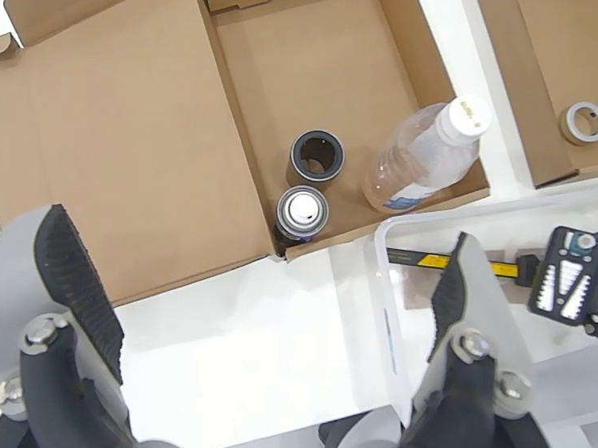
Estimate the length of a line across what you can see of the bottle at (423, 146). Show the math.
Physical size ~ 6.0 cm
Opposite edges: (407, 119), (448, 186)
Size in pixels = sqrt((448 - 407)**2 + (186 - 119)**2) = 79 px
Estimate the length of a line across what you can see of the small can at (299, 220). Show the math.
Physical size ~ 4.6 cm
Opposite edges: (285, 192), (310, 240)
Size in pixels = sqrt((310 - 285)**2 + (240 - 192)**2) = 54 px
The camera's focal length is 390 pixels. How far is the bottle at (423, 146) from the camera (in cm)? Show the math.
Depth = focal length * physical size / size in pixels = 390 * 6.0 / 79 = 29.6 cm
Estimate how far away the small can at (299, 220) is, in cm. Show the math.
Depth = focal length * physical size / size in pixels = 390 * 4.6 / 54 = 33.2 cm
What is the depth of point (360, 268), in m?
0.419
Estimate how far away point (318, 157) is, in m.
0.385
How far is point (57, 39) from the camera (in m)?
0.412
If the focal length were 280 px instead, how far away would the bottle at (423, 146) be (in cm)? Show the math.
Depth = focal length * physical size / size in pixels = 280 * 6.0 / 79 = 21.3 cm
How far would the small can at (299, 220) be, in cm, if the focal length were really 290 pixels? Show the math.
Depth = focal length * physical size / size in pixels = 290 * 4.6 / 54 = 24.7 cm
